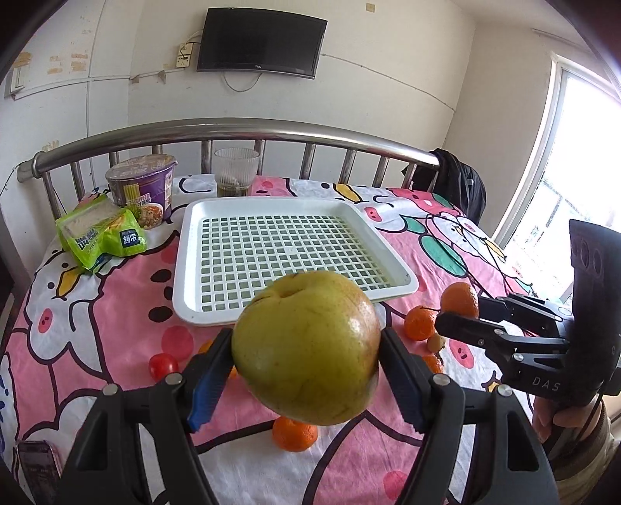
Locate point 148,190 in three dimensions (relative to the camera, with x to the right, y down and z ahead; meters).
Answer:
(-0.245, -0.119, 0.298)

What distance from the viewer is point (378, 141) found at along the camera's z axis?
646 millimetres

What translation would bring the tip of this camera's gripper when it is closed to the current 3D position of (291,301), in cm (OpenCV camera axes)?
(-0.6, -2.2, -4.0)

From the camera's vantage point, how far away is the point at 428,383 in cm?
6.9

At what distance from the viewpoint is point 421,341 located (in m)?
0.280

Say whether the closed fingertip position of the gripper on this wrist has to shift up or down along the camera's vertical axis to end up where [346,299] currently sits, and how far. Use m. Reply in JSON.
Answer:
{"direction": "up", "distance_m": 0.022}

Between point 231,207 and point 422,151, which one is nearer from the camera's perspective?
point 231,207

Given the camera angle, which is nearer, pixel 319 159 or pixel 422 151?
pixel 422 151

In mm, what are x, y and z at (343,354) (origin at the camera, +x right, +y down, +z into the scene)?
(13, 30, 79)

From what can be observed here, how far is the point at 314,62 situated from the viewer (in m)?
1.095

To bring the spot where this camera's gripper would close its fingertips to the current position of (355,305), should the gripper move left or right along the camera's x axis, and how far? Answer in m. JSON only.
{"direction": "right", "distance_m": 0.020}

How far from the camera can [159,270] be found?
0.280m

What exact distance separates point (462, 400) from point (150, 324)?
11.04 inches

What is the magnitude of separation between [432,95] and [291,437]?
233.1 centimetres

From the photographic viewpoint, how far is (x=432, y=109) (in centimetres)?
152.7

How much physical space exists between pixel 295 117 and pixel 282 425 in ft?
5.533

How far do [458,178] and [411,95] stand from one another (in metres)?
1.276

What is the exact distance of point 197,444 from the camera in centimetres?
14.6

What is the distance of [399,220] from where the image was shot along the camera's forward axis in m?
0.545

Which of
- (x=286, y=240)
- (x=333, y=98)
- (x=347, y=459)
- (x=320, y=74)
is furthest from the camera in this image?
(x=333, y=98)

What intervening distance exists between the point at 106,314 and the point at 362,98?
186.6 cm

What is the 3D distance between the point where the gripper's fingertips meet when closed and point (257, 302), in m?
0.044

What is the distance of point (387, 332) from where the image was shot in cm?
10.1

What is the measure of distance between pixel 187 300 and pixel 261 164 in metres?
0.496

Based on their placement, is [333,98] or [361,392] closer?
[361,392]

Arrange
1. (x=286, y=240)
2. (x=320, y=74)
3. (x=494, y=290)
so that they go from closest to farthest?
(x=286, y=240) < (x=494, y=290) < (x=320, y=74)

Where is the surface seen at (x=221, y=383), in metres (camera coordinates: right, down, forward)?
(-0.035, 0.048, 0.086)
